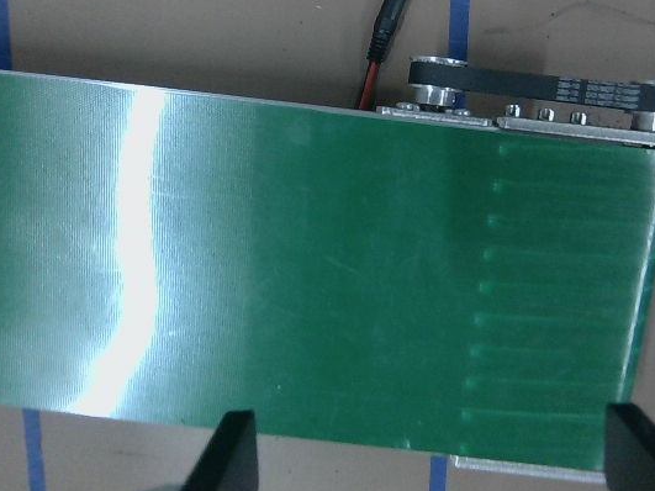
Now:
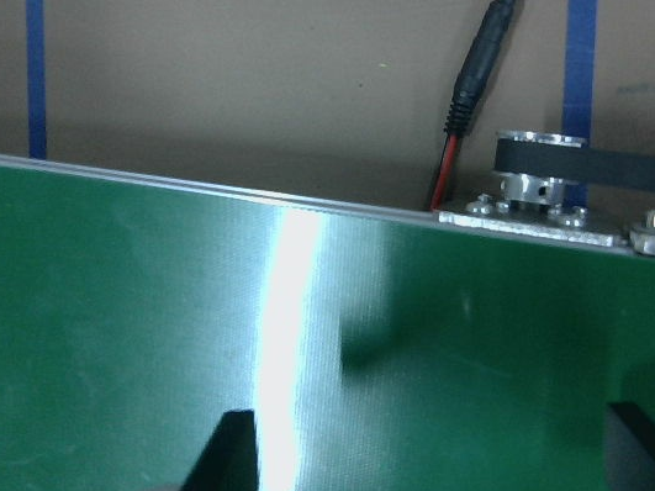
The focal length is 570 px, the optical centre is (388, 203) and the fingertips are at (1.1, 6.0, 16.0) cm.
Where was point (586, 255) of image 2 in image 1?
[472, 132]
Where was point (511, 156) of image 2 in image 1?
[420, 73]
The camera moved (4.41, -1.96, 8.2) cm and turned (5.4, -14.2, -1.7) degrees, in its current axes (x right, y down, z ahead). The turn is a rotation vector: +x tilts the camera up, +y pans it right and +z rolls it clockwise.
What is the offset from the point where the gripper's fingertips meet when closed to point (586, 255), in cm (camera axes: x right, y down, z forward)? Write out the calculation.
Match in image 1: (472, 132)
Lens distortion: small
Corrected for the turn = (472, 132) rotated by (-5.4, 14.2, 1.7) degrees = (625, 188)
Shift in y = 188 - 255 = -67 px
Pixels from centre = 188 - 203 = -15 px
Depth = (focal length * move down - pixels from centre * move ahead) / shift = (570 * (-1.96) - (-15) * 8.2) / (-67) = (-1117.2 - (-123)) / (-67) = -994.2 / (-67) = 14.8 cm
Right of the camera = (x - centre x) * depth / focal length = (586 - 388) * 14.8 / 570 = 5.1 cm
Down from the camera = (y - centre y) * depth / focal length = (255 - 203) * 14.8 / 570 = 1.4 cm
Offset = (right, down, depth) - fingertips = (5.1, 1.4, 14.8) - (1.1, 6.0, 16.0) = (4.0, -4.6, -1.2) cm
Would closing now pinch that exact spot? no
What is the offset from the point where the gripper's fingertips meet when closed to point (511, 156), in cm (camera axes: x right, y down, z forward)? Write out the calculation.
Match in image 1: (420, 73)
Lens distortion: small
Corrected for the turn = (420, 73) rotated by (-5.4, 14.2, 1.7) degrees = (568, 127)
Shift in x = 568 - 511 = 57 px
Pixels from centre = 568 - 388 = 180 px
Depth = (focal length * move right - pixels from centre * move ahead) / shift = (570 * 4.41 - 180 * 8.2) / 57 = (2513.7 - 1476) / 57 = 1037.7 / 57 = 18.2 cm
Right of the camera = (x - centre x) * depth / focal length = (511 - 388) * 18.2 / 570 = 3.9 cm
Down from the camera = (y - centre y) * depth / focal length = (156 - 203) * 18.2 / 570 = -1.5 cm
Offset = (right, down, depth) - fingertips = (3.9, -1.5, 18.2) - (1.1, 6.0, 16.0) = (2.8, -7.5, 2.2) cm
Would closing now pinch that exact spot? no
